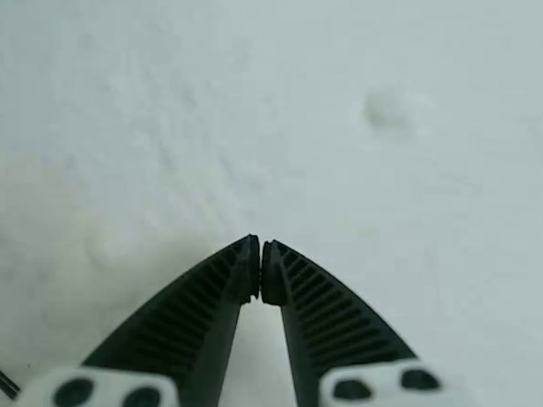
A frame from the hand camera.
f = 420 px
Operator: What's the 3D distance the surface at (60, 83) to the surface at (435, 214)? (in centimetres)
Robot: 16.8
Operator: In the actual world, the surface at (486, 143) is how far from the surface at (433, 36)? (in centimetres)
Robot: 5.2
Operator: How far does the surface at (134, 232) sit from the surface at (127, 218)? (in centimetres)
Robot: 0.6
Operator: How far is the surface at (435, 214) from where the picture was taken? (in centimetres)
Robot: 16.8
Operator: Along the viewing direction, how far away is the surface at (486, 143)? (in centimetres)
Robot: 17.2
